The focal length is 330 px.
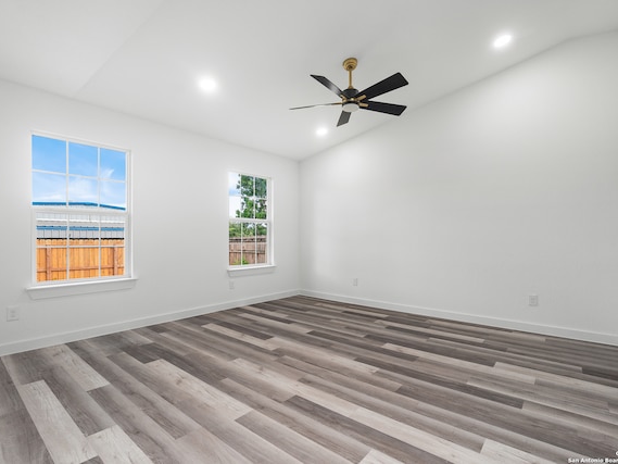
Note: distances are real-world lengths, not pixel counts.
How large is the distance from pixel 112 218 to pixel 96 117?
1152mm

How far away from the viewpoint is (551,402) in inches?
85.5

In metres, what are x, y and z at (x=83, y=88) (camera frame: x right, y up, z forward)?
(-2.33, 1.48, 3.46)

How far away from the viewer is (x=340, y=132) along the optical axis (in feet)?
17.1

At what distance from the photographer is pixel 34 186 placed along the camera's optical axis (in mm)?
3456

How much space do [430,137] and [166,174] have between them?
3601 mm

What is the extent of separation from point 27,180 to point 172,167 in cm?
152

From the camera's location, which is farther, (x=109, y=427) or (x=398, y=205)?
(x=398, y=205)

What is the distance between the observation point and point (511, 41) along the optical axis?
3476mm

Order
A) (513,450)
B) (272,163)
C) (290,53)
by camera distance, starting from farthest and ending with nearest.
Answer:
(272,163), (290,53), (513,450)

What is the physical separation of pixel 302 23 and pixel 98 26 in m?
1.65

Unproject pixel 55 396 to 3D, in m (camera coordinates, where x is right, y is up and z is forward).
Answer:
(-1.77, -1.15, 2.36)

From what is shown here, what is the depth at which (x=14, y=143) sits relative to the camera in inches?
128

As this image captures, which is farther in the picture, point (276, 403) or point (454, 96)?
point (454, 96)

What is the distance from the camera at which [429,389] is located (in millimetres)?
2378

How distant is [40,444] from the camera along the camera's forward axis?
1.81 meters

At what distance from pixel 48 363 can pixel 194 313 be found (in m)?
1.84

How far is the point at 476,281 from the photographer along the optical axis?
4.13 meters

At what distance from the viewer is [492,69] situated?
3928 millimetres

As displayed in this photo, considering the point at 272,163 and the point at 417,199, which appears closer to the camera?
the point at 417,199

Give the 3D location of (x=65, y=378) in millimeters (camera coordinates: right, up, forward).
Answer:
(-1915, -1155, 2651)

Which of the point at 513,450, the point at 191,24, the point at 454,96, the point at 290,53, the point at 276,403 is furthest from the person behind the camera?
the point at 454,96

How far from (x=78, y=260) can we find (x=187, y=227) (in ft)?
4.24
